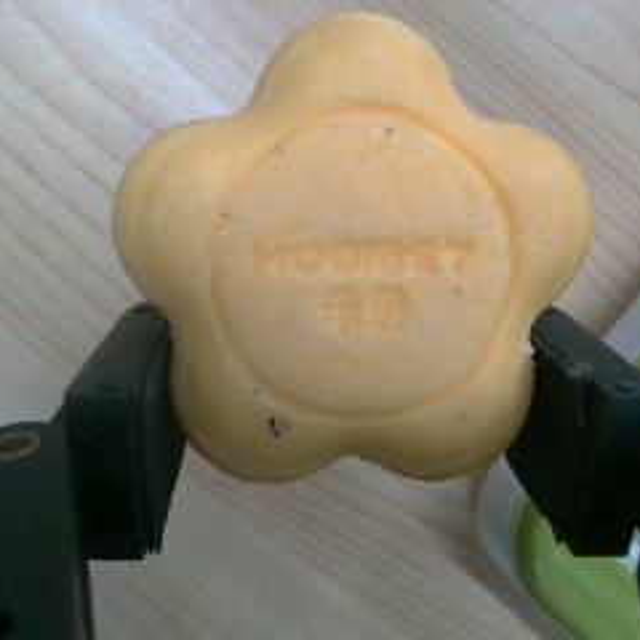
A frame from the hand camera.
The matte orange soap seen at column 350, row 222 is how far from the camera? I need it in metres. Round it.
The estimated depth of the matte orange soap seen at column 350, row 222 from the camera is 0.07 metres.

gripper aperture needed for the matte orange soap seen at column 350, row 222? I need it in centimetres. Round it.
The span of the matte orange soap seen at column 350, row 222 from edge to edge is 6 centimetres.

